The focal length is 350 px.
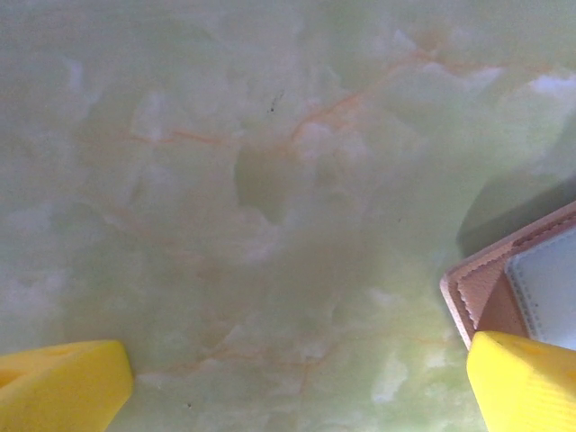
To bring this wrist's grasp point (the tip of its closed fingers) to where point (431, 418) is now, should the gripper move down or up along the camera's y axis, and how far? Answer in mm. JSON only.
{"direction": "down", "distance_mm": 28}

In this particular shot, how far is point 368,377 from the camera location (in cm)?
9.7

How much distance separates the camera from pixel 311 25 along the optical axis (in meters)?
0.088

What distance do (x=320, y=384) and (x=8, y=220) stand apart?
90 mm

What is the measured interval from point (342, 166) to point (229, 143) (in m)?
0.030

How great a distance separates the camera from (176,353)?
92 millimetres

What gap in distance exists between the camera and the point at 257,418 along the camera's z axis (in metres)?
0.095

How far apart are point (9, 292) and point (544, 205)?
0.467 feet

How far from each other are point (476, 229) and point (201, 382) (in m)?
0.085

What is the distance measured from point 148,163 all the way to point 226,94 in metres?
0.026

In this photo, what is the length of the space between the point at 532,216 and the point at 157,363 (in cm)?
10.9

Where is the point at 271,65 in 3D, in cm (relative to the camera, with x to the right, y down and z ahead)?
(-0.4, -3.8, 8.8)

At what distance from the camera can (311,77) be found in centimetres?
8.9

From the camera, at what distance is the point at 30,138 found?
8.4 cm

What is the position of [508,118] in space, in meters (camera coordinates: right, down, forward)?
(0.059, -0.026, 0.094)

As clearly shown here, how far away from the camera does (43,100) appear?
0.084 m

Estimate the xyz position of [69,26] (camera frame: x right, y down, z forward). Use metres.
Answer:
(-0.052, -0.045, 0.083)

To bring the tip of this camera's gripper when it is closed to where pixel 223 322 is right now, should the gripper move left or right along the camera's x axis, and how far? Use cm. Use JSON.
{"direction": "left", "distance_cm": 1.8}

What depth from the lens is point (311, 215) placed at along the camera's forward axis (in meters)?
0.092

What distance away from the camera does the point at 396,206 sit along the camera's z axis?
3.69 inches

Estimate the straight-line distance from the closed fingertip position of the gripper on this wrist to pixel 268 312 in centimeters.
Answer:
0.8

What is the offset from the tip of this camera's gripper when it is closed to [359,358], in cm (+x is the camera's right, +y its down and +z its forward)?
(1.8, 0.9, 0.1)
